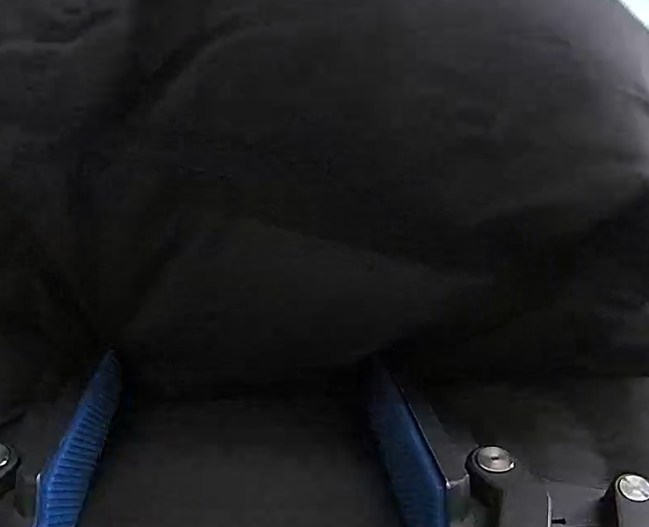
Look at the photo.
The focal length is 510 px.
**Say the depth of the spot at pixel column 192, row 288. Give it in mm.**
The spot at pixel column 192, row 288 sits about 86 mm away.

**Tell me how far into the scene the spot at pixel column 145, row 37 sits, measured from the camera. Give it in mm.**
It's about 79 mm away.

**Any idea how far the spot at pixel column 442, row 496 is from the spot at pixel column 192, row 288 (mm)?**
Straight line: 55 mm.

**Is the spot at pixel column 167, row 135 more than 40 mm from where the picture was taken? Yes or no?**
Yes

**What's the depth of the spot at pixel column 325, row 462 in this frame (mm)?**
89 mm.

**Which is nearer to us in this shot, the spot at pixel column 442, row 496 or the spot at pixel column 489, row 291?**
I'd say the spot at pixel column 442, row 496.

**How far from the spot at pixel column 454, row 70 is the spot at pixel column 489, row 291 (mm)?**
It comes to 40 mm.

